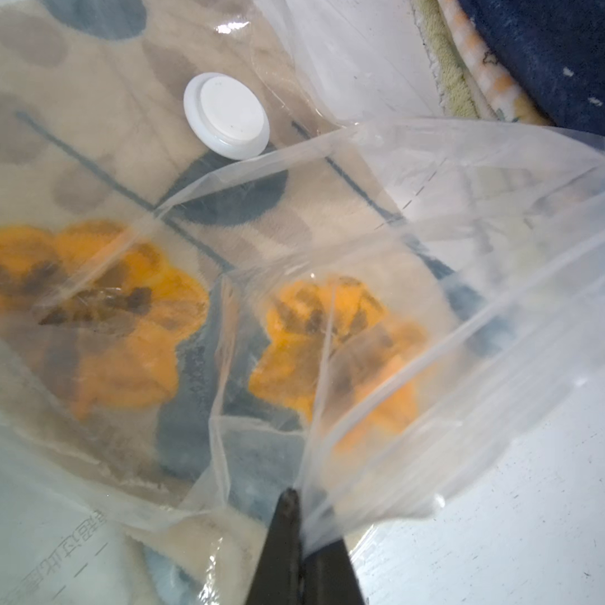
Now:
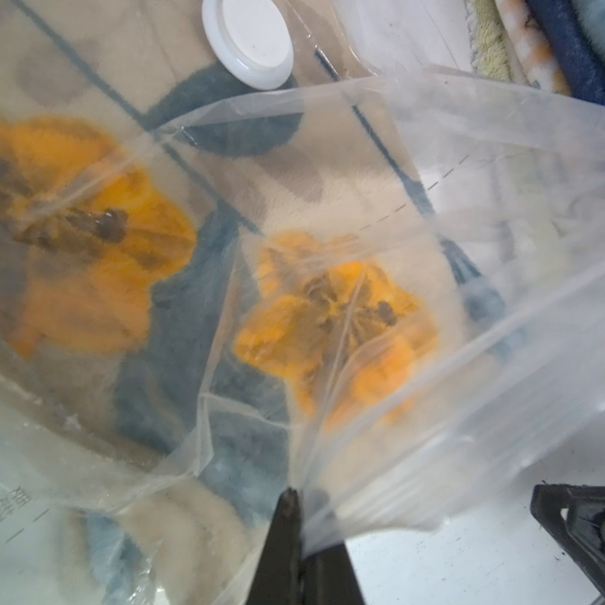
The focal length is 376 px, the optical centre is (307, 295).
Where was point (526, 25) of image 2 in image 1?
[484, 61]
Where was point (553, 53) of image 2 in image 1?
[513, 78]
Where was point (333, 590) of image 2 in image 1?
on the gripper
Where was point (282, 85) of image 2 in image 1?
[262, 152]
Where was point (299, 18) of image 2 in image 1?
[271, 92]
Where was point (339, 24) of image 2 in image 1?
[309, 90]
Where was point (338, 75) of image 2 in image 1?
[310, 134]
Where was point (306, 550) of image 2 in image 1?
on the gripper
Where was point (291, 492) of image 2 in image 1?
on the gripper
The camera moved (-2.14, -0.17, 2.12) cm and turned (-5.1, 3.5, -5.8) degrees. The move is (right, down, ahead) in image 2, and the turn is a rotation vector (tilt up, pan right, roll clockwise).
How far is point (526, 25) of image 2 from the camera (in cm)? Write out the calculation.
In image 1: (484, 61)
Lens distortion: small, but non-square pixels can throw off triangulation
Depth by eye ≈ 30.6 cm
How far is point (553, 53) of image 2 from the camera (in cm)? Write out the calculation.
In image 1: (513, 78)
Lens distortion: small, but non-square pixels can throw off triangulation
Depth by eye ≈ 29.7 cm
